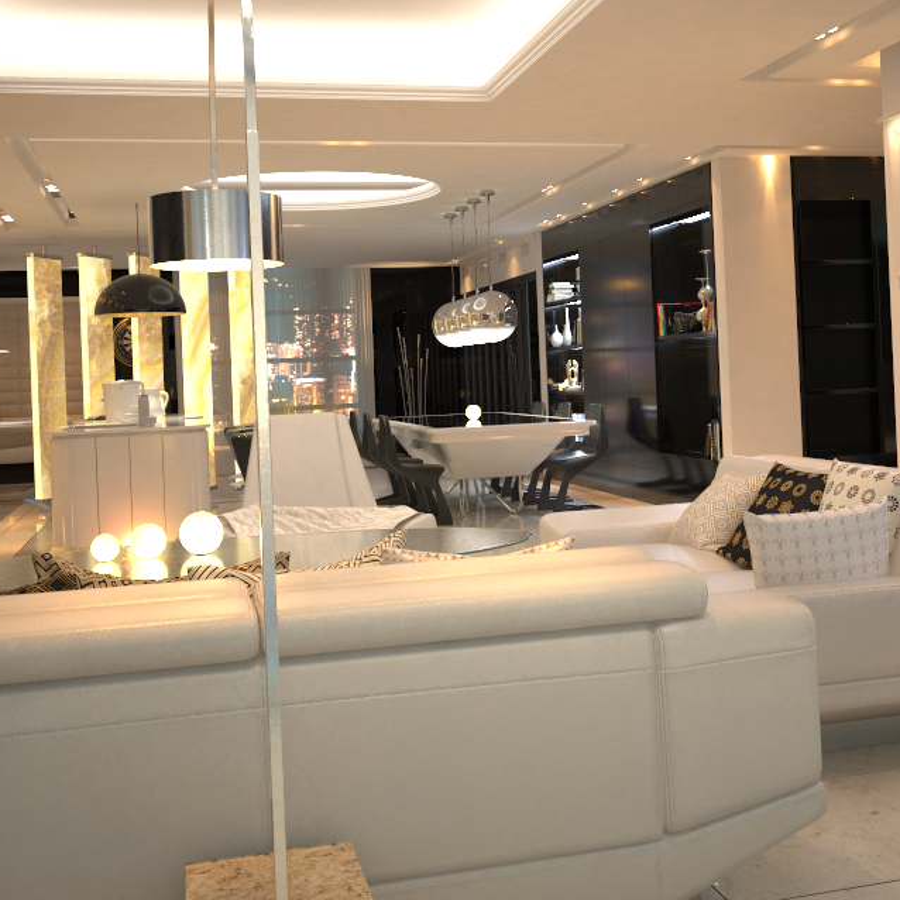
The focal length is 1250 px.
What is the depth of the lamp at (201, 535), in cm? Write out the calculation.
Endpoints: (178, 532), (223, 532)
True span ≈ 15.1 cm
Span in pixels = 223 − 178 = 45 px
Depth = focal length × true span / span in pixels = 1250 × 15.1 / 45 = 419.4 cm
